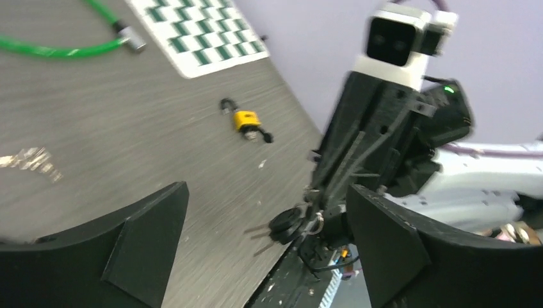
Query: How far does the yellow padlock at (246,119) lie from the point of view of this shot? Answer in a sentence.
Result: The camera sees the yellow padlock at (246,119) at a depth of 558 millimeters.
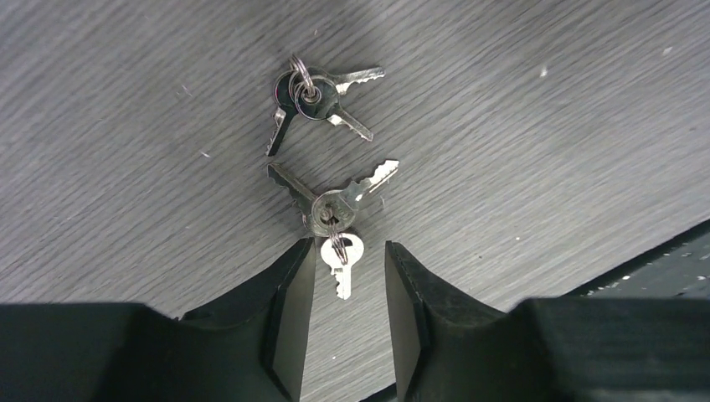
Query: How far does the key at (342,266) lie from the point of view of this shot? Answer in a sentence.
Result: The camera sees the key at (342,266) at a depth of 165 millimeters.
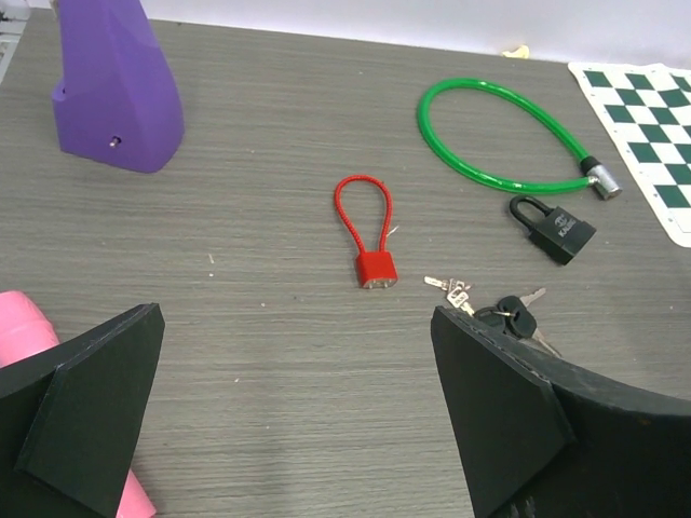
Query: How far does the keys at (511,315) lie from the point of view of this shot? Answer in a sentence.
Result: The camera sees the keys at (511,315) at a depth of 454 millimeters.
